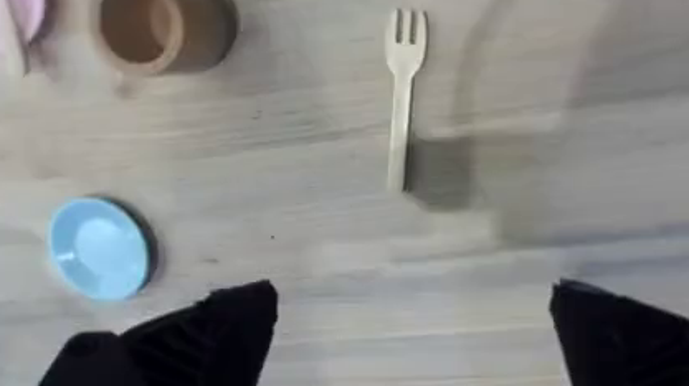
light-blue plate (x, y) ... (103, 248)
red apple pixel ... Not in the image
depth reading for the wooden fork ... 37.7cm
